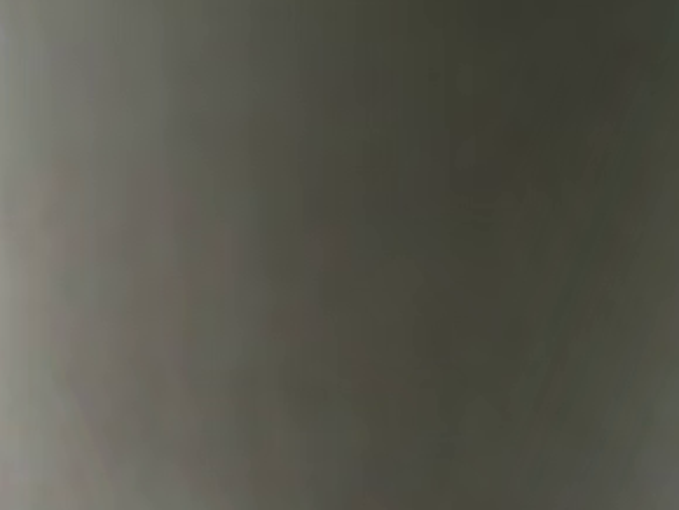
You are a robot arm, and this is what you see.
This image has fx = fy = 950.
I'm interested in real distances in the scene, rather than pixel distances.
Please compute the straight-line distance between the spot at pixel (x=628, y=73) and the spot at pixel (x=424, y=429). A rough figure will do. 2 centimeters
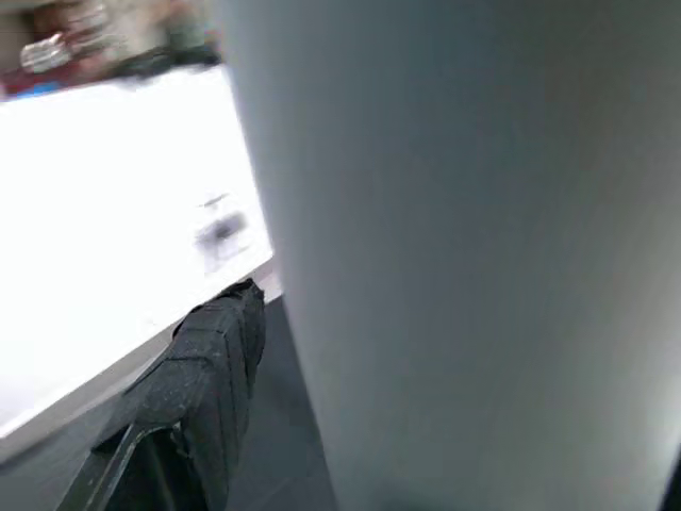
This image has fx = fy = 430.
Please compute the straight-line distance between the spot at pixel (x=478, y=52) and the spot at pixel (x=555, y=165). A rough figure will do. 1 centimeter
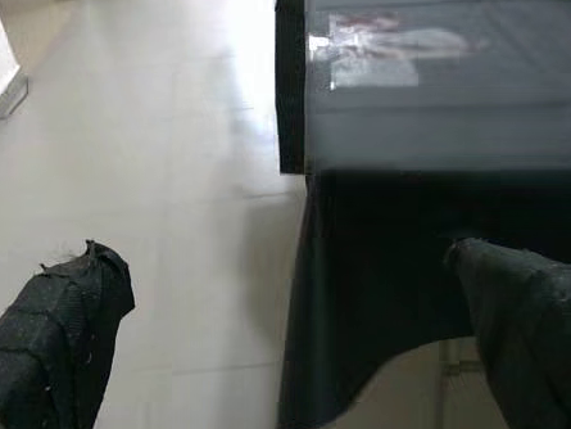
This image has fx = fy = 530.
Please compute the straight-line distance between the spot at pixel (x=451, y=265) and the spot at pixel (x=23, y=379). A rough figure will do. 8 centimeters
